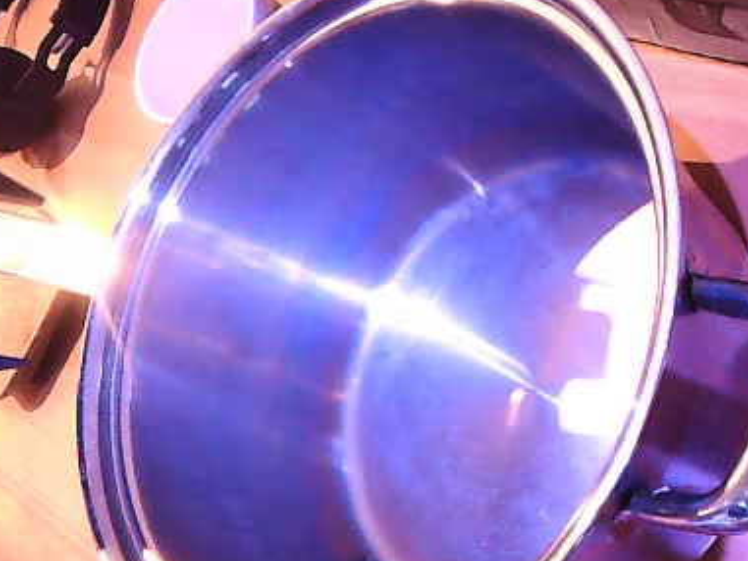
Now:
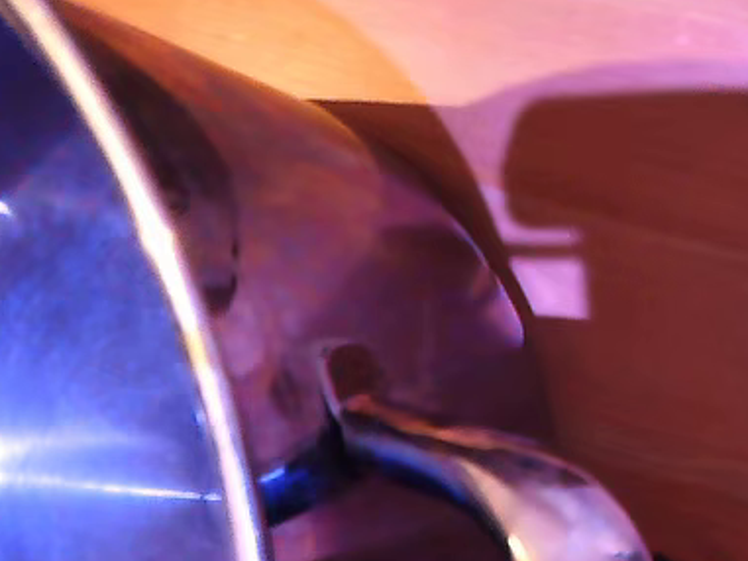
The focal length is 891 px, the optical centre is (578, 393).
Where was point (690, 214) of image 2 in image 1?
out of view
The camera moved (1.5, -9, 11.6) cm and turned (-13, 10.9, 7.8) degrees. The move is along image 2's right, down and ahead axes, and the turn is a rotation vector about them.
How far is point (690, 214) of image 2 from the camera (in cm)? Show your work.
Same point in image 1: out of view, so can't triangulate
Depth by eye ≈ 19.9 cm
